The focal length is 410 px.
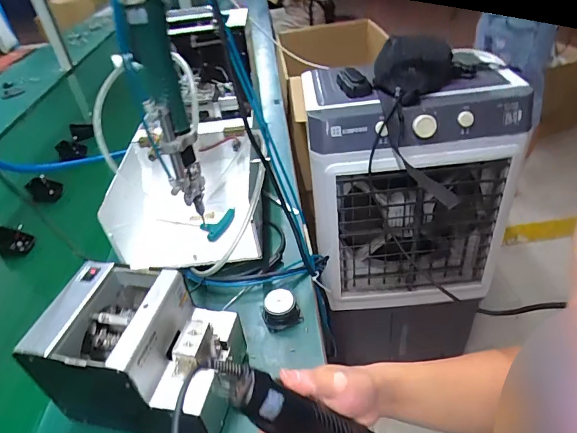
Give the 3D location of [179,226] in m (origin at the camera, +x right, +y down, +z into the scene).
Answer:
(-0.190, 0.018, 0.710)

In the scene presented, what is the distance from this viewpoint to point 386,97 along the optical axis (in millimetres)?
745

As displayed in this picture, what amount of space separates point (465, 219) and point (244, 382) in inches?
26.30

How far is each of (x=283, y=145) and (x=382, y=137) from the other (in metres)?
0.319

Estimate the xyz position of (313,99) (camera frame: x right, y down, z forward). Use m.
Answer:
(0.049, -0.230, 0.800)

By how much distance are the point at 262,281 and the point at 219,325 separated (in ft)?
0.476

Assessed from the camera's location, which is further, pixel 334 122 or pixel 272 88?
pixel 272 88

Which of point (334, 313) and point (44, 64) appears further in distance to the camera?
point (44, 64)

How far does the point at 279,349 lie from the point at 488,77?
0.626 meters

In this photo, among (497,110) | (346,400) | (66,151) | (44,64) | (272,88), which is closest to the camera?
(346,400)

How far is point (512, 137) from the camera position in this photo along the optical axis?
718 mm

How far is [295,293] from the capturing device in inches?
24.15

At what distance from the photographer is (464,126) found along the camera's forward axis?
27.97 inches

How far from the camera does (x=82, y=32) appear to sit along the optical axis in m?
1.594

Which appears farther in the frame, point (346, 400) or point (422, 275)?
point (422, 275)

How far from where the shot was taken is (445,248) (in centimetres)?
90.6

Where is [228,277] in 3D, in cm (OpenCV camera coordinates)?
(-9.1, 9.2, 61.5)

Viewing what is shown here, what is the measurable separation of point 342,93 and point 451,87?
0.203 metres

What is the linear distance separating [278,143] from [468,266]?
0.530m

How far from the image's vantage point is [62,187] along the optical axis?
0.862 metres

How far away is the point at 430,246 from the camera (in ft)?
2.978

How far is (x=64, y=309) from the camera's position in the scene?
0.422m

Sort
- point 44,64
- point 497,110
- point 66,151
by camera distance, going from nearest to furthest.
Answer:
point 497,110 < point 66,151 < point 44,64
